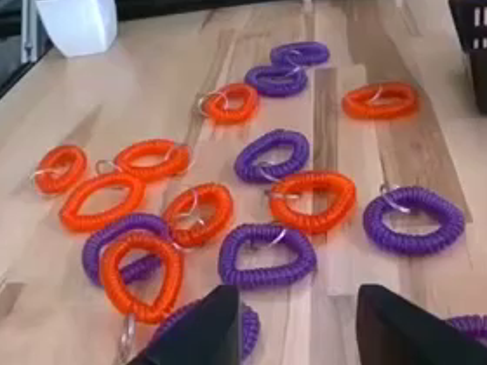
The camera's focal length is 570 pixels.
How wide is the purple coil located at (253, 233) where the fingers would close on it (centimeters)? roughly 5 cm
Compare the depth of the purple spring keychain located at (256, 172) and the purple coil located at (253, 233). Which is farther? the purple spring keychain
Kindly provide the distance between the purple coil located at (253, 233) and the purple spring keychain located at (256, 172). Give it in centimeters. roughly 7 cm
